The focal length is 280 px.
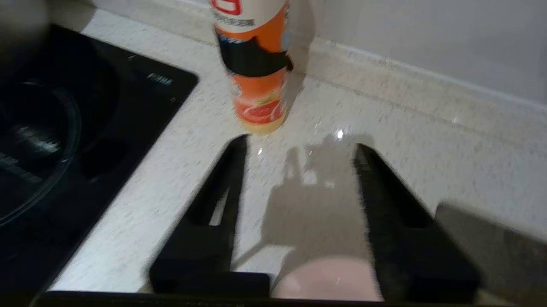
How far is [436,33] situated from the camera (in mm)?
251

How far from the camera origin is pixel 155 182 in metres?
0.260

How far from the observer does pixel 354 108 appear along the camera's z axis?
0.298m

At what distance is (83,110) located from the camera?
0.971 feet

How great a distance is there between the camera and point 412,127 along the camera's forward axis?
0.289 meters

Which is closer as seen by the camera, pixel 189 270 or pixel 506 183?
pixel 189 270

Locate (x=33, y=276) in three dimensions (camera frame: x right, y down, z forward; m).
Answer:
(-0.197, 0.098, 0.224)

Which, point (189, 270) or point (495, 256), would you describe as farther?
point (495, 256)

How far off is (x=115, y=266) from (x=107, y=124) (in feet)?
0.474

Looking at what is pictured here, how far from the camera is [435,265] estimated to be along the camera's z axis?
73mm

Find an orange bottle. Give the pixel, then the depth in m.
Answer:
(257, 63), 0.203 m

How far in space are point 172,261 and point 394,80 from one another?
0.999ft

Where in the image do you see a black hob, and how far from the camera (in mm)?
(63, 149), 274 mm

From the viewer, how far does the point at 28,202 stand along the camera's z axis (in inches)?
9.87

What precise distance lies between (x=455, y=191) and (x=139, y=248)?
0.956ft

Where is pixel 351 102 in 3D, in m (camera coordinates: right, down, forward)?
(0.085, -0.059, 0.302)

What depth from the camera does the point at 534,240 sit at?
0.243 metres

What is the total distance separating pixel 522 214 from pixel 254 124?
26.2 centimetres
